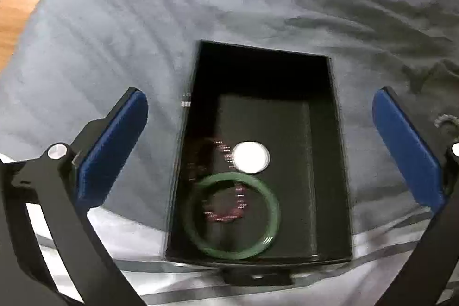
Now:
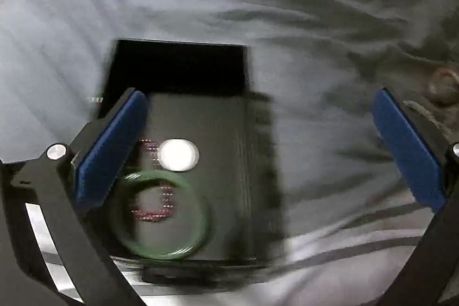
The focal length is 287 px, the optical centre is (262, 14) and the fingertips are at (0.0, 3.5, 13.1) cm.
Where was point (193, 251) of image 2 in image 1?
[263, 250]
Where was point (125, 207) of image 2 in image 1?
[198, 209]
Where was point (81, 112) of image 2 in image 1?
[153, 113]
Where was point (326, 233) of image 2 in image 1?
[382, 231]
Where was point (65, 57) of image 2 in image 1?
[132, 52]
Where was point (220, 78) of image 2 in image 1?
[296, 86]
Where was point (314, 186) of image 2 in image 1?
[372, 189]
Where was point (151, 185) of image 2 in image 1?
[224, 187]
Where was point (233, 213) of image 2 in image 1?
[301, 213]
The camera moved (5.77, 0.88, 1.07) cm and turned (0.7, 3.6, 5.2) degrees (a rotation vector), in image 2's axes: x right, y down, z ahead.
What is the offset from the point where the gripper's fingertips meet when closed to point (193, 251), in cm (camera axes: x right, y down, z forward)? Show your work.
In image 1: (263, 250)
Lens distortion: too large to triangulate
Estimated depth ≈ 15.3 cm
Right of the camera ≈ -5.0 cm
Down from the camera ≈ 17.4 cm
From the fingertips = (right, down, depth) − fingertips = (-5.0, 17.4, 15.3) − (0.0, 3.5, 13.1) = (-5.0, 13.9, 2.2) cm
Is that point where the fingertips would close? no
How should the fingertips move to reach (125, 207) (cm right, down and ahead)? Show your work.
In image 1: (198, 209)
Lens distortion: too large to triangulate
Estimated depth ≈ 16.5 cm
Right of the camera ≈ -10.5 cm
Down from the camera ≈ 14.9 cm
From the fingertips = (right, down, depth) − fingertips = (-10.5, 14.9, 16.5) − (0.0, 3.5, 13.1) = (-10.5, 11.4, 3.4) cm
Is that point where the fingertips would close? no
